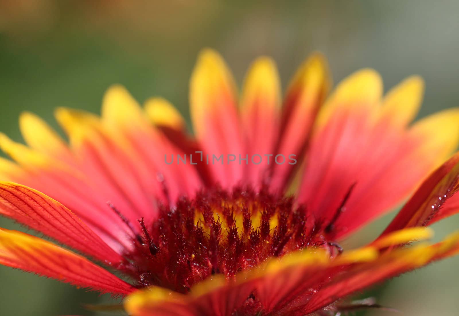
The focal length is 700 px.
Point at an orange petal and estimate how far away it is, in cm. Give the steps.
Position in the image: (217, 115)
Edges: (204, 50), (229, 185)
Size in the image = sqrt((229 - 204)**2 + (185 - 50)**2) = 137 px
True size ~ 2.1 cm
Depth = focal length * true size / size in the image = 700 * 2.1 / 137 = 10.7 cm
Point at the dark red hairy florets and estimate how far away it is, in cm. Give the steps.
Position in the image: (218, 237)
Edges: (123, 264), (310, 217)
Size in the image = sqrt((310 - 123)**2 + (264 - 217)**2) = 193 px
True size ~ 2.2 cm
Depth = focal length * true size / size in the image = 700 * 2.2 / 193 = 8.0 cm
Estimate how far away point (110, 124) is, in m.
0.101
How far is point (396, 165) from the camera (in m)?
0.095
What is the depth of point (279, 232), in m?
0.079
